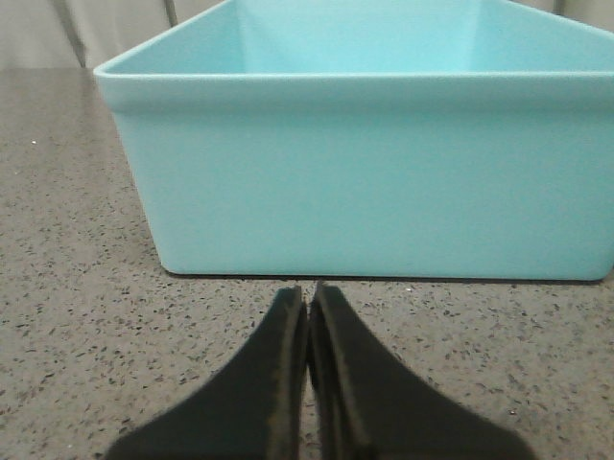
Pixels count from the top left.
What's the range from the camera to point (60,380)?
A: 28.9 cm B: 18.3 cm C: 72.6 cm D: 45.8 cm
B
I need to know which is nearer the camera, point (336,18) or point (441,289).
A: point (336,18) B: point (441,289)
B
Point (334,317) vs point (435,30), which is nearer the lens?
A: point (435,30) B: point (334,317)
B
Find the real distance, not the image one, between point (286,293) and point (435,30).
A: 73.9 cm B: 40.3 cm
B
